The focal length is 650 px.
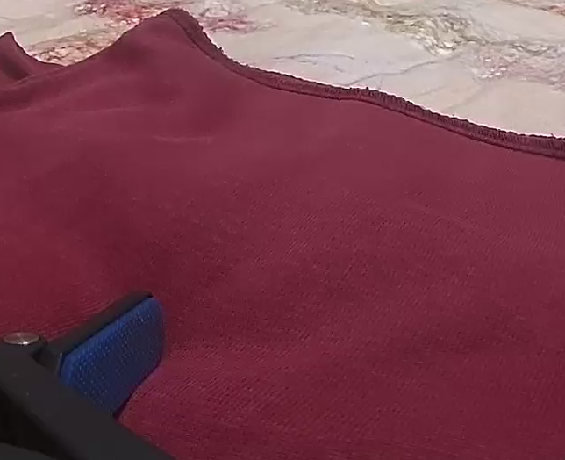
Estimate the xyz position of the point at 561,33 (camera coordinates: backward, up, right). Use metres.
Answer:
(-0.643, 0.209, 0.299)

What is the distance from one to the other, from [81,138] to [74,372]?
162mm

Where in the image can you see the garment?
[368, 236]

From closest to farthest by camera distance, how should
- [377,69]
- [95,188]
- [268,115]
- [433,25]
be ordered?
1. [95,188]
2. [268,115]
3. [377,69]
4. [433,25]

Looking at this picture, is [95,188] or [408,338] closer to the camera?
[408,338]

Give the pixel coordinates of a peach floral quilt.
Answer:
(542, 17)

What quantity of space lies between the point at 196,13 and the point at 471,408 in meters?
0.542

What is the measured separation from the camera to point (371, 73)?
0.442 metres

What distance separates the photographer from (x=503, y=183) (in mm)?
244

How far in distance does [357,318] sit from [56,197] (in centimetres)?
11.2

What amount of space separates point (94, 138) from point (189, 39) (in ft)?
0.377

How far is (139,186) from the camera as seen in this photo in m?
0.210

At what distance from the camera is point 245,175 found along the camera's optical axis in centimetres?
22.2

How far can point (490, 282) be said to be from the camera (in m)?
0.167

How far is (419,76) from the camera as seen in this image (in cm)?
43.6

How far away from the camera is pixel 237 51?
452 millimetres

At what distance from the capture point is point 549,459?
0.396 ft

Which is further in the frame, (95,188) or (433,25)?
(433,25)

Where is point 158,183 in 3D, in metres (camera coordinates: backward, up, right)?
(-0.213, 0.015, -0.041)
